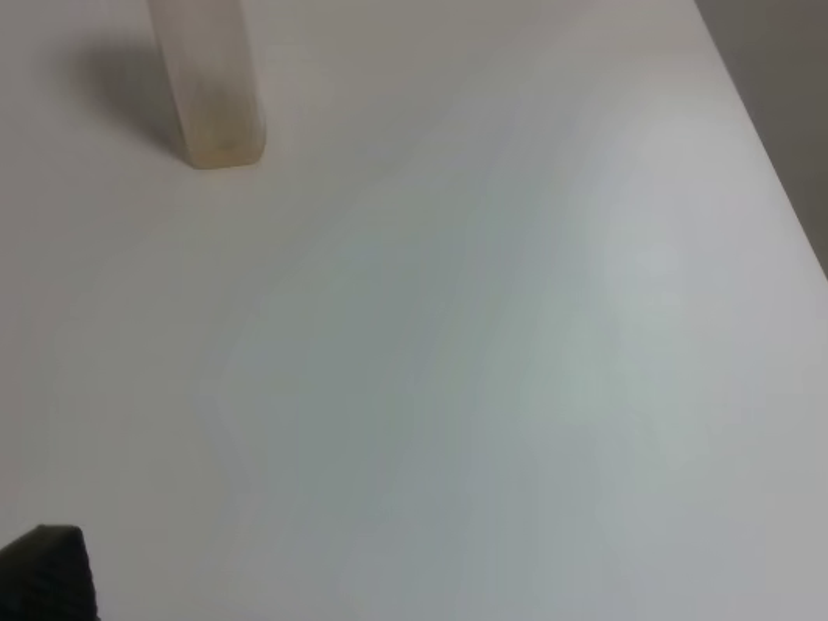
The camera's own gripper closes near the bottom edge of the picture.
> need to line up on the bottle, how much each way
left 11.5 centimetres, up 4.6 centimetres
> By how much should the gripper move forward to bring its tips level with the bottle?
37.4 centimetres
